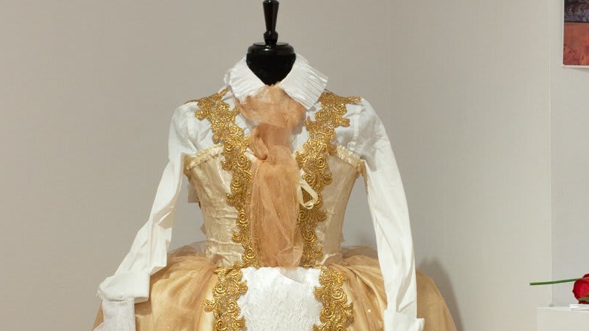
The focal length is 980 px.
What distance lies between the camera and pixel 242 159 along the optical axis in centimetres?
229

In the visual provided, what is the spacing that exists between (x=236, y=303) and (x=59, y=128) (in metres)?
0.98

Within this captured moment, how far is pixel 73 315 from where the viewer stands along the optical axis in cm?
288

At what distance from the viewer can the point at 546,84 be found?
7.61 ft

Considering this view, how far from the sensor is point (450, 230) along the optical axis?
2777 mm

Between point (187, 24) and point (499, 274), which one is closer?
point (499, 274)

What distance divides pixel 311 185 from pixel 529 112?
55cm

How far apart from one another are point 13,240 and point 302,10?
113 centimetres

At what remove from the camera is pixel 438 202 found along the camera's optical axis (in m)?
2.85

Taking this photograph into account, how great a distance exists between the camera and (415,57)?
9.80 ft

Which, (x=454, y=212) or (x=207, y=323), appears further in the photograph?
(x=454, y=212)

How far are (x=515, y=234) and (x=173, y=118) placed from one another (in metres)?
0.88

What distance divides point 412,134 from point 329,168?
2.38 ft

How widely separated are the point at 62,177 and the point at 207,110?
72 centimetres

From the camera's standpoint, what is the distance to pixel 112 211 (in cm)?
291

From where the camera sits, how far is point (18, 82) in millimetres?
2829

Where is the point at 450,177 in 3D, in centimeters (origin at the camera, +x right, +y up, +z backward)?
(43, -3, -278)

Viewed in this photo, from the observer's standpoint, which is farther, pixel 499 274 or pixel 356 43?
pixel 356 43

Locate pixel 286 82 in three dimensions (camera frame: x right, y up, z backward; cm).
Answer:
(-2, 20, -232)

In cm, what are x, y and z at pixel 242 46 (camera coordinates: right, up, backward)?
(-16, 37, -302)

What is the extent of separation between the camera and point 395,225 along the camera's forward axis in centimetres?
232
